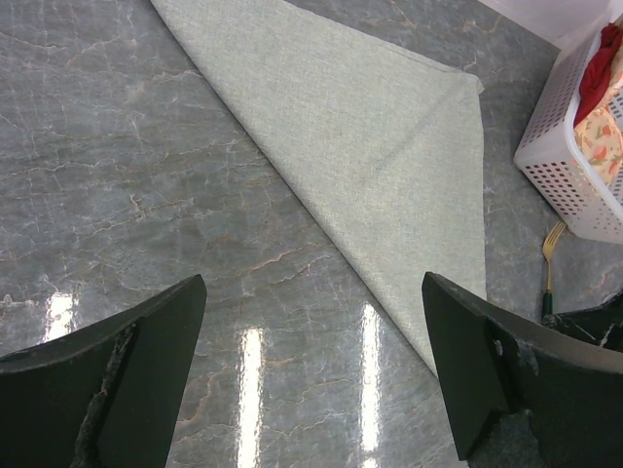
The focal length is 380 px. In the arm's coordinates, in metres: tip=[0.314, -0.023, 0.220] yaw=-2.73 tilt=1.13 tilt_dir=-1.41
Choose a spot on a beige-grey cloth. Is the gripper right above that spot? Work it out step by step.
Beige-grey cloth: pixel (368, 126)
Where the gripper would land: (207, 297)
Offset right in the image ≈ 0.170 m
Offset up in the image ≈ 0.195 m
Image right, in the arm's axes = (cos(yaw), sin(yaw)) = (cos(-2.73), sin(-2.73)) = (-0.916, -0.400)
Image up, in the arm's axes = (-sin(yaw), cos(yaw)) = (0.400, -0.916)
Move = offset right × image right + offset up × image up = 0.170 × (-0.916, -0.400) + 0.195 × (0.400, -0.916) = (-0.078, -0.247) m
New position = tip + move = (0.314, -0.023) + (-0.078, -0.247) = (0.236, -0.270) m
Length of the move = √((-0.078)² + (-0.247)²) = 0.259 m
Lined up (within 0.02 m)? 0.259 ≥ 0.02, so no
